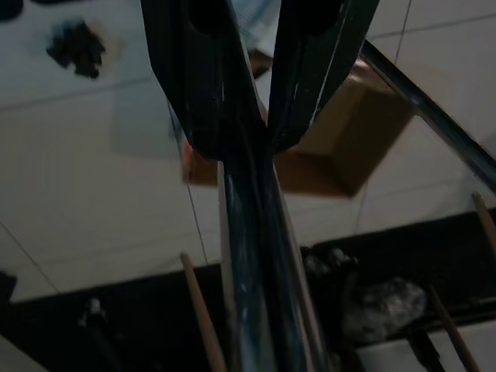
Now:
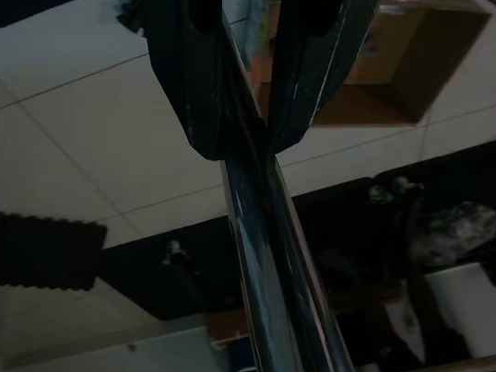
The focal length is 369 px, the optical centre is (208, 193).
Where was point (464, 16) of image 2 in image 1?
[398, 100]
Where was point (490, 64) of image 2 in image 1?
[419, 150]
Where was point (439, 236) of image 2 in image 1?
[371, 311]
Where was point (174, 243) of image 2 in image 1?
[94, 301]
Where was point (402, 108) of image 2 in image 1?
[340, 181]
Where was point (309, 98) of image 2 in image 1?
on the gripper
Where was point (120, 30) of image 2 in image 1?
[50, 64]
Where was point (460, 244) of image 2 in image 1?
[391, 321]
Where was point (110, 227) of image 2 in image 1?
[20, 279]
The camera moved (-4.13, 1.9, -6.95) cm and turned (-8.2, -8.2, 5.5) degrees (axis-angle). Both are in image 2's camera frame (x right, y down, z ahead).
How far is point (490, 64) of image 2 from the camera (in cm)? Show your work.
Match in image 1: (419, 150)
Lens distortion: small
Without the rotation = (419, 150) rotated by (8.2, 8.2, -5.5) degrees = (496, 62)
Shift in x = 496 − 490 = 6 px, too small to triangulate
Depth ≈ 91.3 cm
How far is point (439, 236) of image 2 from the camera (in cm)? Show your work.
Match in image 1: (371, 311)
Lens distortion: small
Without the rotation = (371, 311) rotated by (8.2, 8.2, -5.5) degrees = (441, 243)
Shift in y = 243 − 236 = 7 px, too small to triangulate
Depth ≈ 137.4 cm
